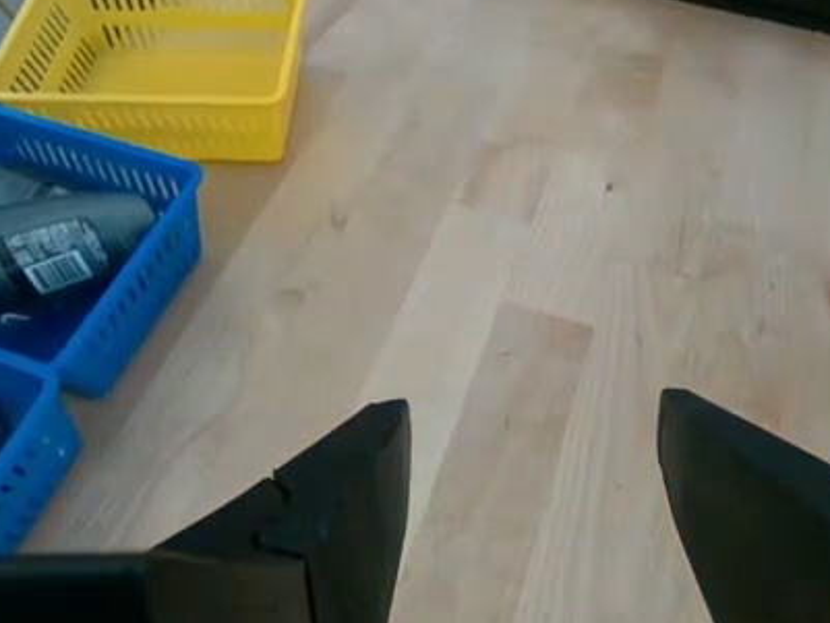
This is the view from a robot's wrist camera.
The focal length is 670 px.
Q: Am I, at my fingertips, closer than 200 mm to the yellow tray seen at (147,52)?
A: No.
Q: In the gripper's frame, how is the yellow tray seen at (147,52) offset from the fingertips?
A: Left: 214 mm, then up: 57 mm, then forward: 350 mm.
